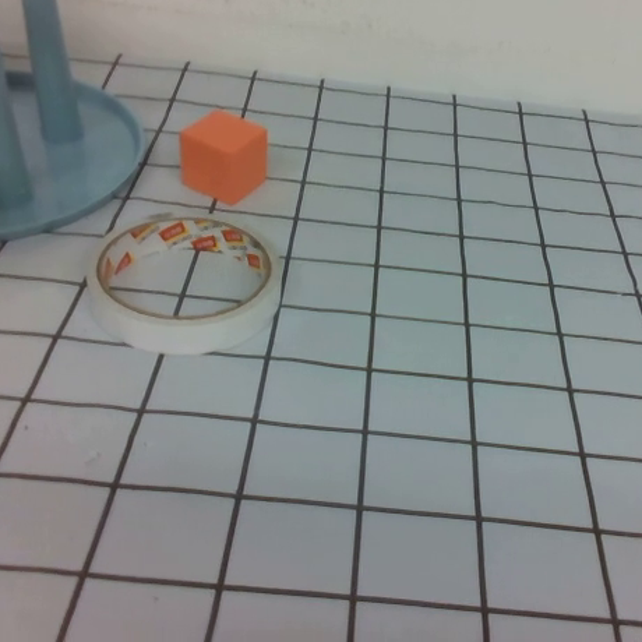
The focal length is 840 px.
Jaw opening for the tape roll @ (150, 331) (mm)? 79 mm
